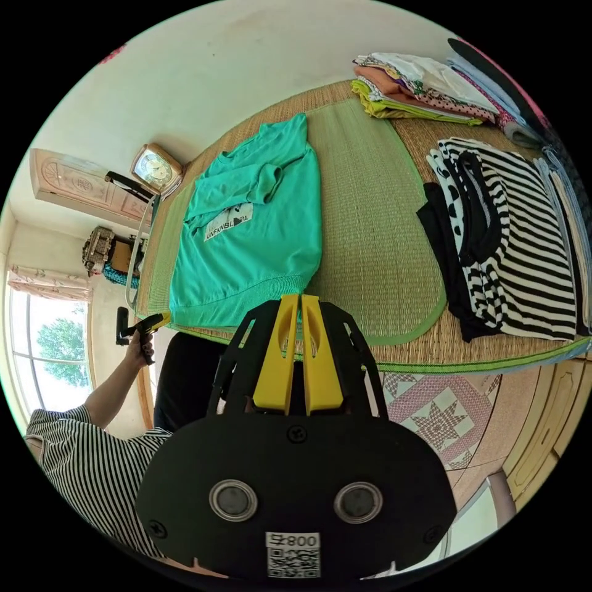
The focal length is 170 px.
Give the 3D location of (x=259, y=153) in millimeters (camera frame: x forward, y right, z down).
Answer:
(440, -129, -485)

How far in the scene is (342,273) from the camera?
0.932 feet

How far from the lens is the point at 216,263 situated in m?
0.446

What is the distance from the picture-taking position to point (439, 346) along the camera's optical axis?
0.199 metres

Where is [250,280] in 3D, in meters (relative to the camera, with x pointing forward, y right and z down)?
(0.370, -0.106, -0.043)

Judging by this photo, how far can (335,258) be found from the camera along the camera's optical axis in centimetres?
29.5

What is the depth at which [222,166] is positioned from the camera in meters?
0.534

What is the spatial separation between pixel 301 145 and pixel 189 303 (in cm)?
55.9

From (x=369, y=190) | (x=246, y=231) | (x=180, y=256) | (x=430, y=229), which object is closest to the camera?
(x=430, y=229)

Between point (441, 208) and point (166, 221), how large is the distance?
1.216 m

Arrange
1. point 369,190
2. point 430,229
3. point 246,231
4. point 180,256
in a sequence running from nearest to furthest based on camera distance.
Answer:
point 430,229 → point 369,190 → point 246,231 → point 180,256

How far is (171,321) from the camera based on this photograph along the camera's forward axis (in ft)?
1.665

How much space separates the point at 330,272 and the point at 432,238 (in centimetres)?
18.1

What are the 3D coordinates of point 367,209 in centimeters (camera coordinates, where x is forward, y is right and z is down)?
(27.6, 12.7, -16.6)

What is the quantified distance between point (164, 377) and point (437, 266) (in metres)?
0.723

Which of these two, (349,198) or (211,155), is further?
(211,155)

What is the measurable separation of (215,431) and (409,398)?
890mm

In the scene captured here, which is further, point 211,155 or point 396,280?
point 211,155

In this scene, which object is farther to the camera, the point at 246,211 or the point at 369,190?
the point at 246,211

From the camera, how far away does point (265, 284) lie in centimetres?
34.2

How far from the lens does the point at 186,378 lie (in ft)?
1.348

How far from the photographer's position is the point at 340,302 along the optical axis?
10.95 inches

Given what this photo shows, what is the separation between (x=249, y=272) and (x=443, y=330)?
1.255ft
